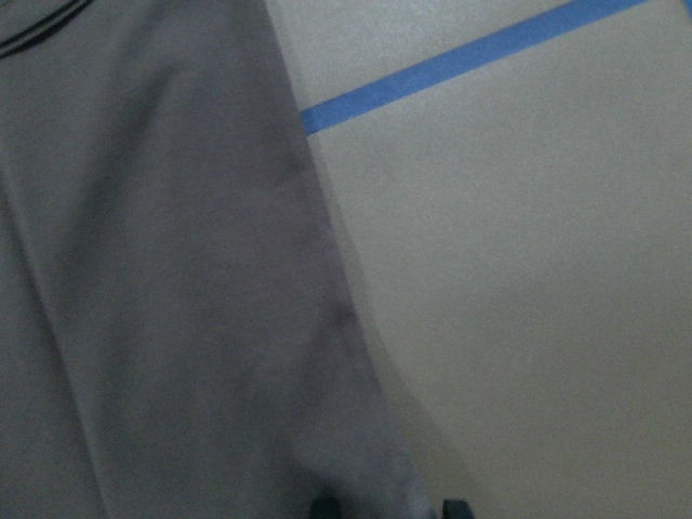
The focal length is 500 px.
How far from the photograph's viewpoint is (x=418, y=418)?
0.550 feet

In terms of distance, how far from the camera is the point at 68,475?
0.603ft

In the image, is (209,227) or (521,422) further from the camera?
(209,227)

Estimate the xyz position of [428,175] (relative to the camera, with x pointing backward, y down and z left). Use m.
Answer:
(-0.178, -0.029, -0.029)

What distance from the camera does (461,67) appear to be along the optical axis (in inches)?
7.13

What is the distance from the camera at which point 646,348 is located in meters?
0.16

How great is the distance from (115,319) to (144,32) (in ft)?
0.38

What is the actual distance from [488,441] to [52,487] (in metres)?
0.16

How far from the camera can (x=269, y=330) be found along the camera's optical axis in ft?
0.59

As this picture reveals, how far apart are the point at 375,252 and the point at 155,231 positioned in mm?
84

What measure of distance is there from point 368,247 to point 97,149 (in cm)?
11.4

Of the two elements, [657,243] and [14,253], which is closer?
[657,243]

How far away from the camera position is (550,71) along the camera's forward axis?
6.91 inches

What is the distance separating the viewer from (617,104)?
17.0 centimetres

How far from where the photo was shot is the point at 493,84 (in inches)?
7.03

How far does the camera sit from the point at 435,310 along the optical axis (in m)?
0.17

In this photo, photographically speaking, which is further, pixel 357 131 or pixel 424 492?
pixel 357 131

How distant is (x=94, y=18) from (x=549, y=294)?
0.689ft

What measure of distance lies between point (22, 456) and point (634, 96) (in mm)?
257

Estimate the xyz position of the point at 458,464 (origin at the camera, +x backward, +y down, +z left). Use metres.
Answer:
(-0.164, 0.068, -0.037)

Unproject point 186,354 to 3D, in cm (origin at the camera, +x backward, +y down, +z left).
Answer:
(-18.1, 3.5, 5.8)
